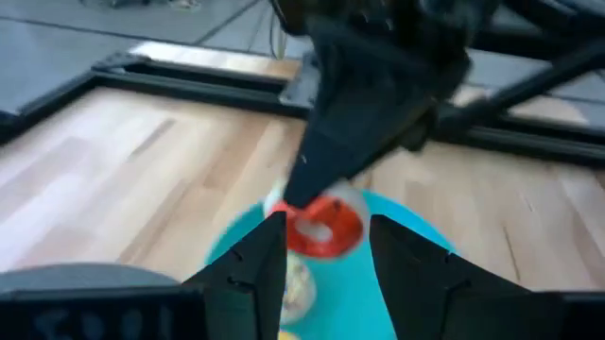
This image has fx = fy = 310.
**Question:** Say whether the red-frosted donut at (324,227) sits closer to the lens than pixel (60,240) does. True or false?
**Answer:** True

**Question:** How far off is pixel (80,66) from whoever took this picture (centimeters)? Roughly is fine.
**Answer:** Approximately 240 centimeters

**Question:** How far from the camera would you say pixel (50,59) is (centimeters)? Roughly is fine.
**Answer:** Approximately 246 centimeters

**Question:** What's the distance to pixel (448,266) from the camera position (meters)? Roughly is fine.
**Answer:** Approximately 0.07 meters

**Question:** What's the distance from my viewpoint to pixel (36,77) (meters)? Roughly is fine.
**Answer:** Approximately 2.21 meters

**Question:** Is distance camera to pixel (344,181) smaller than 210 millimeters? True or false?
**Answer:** True

